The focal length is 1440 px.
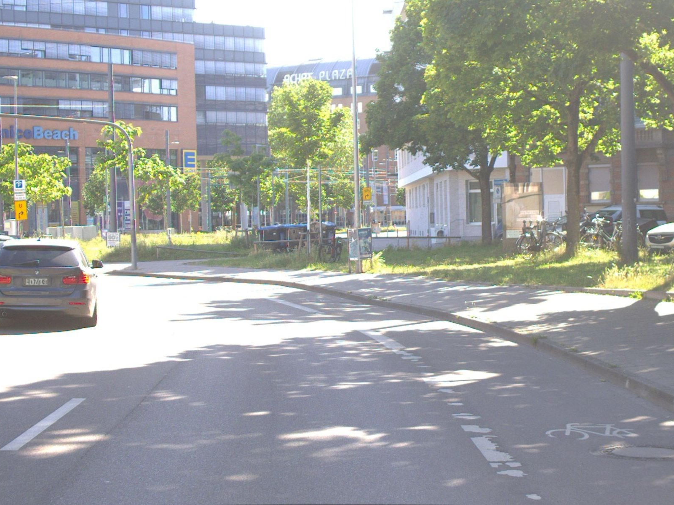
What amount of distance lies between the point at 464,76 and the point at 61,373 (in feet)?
80.7

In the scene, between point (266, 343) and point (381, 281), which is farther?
point (381, 281)

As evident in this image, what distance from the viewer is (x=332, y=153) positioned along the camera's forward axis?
48890mm

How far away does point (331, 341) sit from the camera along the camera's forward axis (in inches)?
763

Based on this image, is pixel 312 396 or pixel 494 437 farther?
pixel 312 396

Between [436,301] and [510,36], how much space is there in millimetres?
7233

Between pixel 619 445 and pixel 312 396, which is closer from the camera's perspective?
pixel 619 445

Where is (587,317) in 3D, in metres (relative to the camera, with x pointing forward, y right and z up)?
(21.11, 3.66, -0.94)

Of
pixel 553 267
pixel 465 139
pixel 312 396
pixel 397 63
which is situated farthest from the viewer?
pixel 397 63

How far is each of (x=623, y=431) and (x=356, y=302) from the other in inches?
730

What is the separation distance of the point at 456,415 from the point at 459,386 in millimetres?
2178

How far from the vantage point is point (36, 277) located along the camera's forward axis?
844 inches

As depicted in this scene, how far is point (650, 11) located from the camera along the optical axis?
21913mm

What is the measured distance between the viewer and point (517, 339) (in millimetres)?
19640

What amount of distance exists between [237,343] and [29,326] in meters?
4.78

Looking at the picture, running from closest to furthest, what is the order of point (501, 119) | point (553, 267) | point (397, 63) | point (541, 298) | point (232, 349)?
point (232, 349) → point (541, 298) → point (553, 267) → point (501, 119) → point (397, 63)

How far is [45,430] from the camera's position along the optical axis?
10.6 metres

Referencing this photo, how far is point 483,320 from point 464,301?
11.6ft

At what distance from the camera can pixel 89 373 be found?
14810 millimetres

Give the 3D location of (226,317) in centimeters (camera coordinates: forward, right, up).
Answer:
(2464, -190, -111)

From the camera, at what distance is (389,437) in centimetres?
1041

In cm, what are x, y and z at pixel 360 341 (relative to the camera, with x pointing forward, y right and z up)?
(1934, 31, -119)

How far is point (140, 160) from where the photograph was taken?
6507 centimetres
